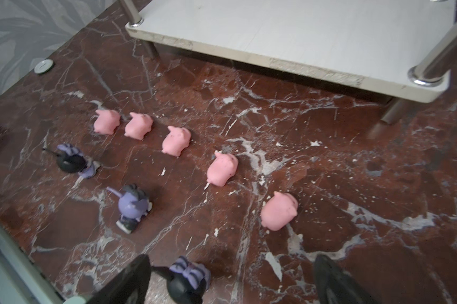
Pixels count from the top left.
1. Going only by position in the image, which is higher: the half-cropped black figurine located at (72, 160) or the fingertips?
the half-cropped black figurine located at (72, 160)
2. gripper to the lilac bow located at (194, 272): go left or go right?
left
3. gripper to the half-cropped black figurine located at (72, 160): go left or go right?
left
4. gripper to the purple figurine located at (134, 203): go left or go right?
left
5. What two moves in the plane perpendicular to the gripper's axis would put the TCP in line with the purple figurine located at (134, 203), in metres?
left: 0.116 m and down: 0.051 m
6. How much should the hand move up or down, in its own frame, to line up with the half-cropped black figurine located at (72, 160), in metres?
down: 0.026 m
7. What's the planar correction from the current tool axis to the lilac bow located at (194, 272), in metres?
left: 0.032 m and down: 0.065 m
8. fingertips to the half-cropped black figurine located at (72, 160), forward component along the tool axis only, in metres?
0.163 m
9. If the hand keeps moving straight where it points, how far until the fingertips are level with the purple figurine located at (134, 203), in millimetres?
107 mm
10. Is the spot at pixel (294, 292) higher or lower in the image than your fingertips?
lower
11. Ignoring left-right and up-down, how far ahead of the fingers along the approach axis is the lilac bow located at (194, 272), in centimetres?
3.8 cm
